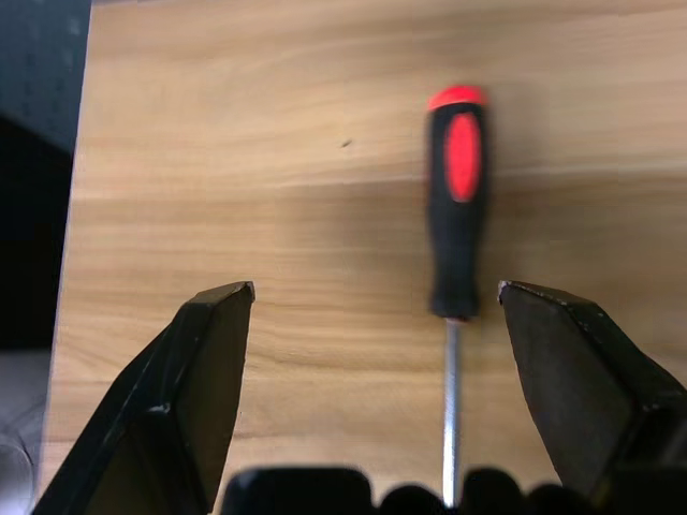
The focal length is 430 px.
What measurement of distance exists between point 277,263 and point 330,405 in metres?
0.06

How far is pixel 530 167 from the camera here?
166mm

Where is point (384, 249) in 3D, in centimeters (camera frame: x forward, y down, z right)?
(17.2, -0.4, 1.7)

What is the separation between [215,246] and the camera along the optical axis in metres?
0.19

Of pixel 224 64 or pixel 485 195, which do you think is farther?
pixel 224 64

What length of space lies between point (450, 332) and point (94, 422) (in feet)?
0.41

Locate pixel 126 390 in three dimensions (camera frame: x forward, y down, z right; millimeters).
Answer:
(64, 20, -33)

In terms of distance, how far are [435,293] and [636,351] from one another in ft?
0.29

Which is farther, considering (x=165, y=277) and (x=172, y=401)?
(x=165, y=277)

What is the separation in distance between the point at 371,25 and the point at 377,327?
136mm

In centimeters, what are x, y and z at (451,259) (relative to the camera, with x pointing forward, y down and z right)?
(15.3, 0.0, 3.9)

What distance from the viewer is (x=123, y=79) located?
21.2cm

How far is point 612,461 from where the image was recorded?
0.215ft

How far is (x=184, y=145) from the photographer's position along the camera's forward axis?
19.8 cm

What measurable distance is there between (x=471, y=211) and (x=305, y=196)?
70 millimetres

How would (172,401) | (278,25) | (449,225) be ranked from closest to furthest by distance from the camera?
(172,401), (449,225), (278,25)

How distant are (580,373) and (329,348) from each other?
0.357ft

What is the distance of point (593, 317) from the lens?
74mm

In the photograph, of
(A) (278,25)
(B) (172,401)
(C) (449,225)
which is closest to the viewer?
(B) (172,401)

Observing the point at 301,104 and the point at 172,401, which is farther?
the point at 301,104

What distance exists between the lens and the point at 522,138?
170 millimetres

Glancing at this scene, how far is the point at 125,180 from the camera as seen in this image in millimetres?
199

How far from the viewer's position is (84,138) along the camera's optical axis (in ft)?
0.69
